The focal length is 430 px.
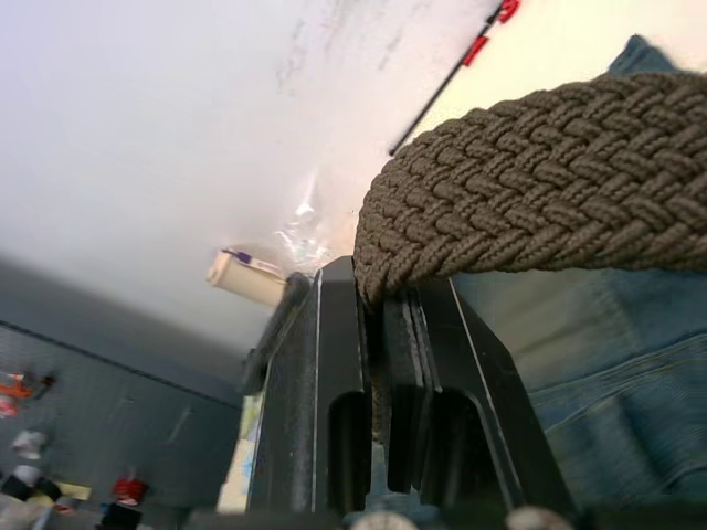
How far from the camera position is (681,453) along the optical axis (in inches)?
6.74

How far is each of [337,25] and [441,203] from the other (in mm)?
623

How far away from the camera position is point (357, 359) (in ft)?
0.20

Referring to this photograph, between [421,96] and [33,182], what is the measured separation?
750 millimetres

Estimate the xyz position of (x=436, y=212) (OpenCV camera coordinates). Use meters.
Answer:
(0.014, -0.007, 0.068)

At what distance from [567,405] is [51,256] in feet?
3.47

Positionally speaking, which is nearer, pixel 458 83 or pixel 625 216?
pixel 625 216

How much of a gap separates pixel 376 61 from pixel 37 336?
918mm

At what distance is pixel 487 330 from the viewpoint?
0.227ft

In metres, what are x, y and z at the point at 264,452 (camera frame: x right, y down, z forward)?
(-0.011, 0.027, 0.059)

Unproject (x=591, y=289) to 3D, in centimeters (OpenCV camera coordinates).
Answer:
(14.1, 1.9, 24.3)

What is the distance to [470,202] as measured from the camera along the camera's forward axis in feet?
0.22

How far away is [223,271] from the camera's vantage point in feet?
2.79

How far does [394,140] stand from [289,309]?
12.78 inches

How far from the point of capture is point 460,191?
0.07 metres

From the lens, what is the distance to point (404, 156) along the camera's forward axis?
0.08 m

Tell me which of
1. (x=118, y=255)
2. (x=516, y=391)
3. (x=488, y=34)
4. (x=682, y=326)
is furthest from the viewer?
(x=118, y=255)

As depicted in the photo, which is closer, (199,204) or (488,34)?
(488,34)

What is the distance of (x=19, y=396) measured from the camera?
1.05m

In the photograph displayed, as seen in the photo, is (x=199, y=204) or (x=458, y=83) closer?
(x=458, y=83)

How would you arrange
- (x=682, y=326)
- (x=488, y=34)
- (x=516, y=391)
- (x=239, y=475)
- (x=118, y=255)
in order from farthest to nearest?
1. (x=118, y=255)
2. (x=239, y=475)
3. (x=488, y=34)
4. (x=682, y=326)
5. (x=516, y=391)

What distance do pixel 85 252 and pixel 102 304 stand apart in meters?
0.17

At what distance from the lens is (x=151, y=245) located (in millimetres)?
903
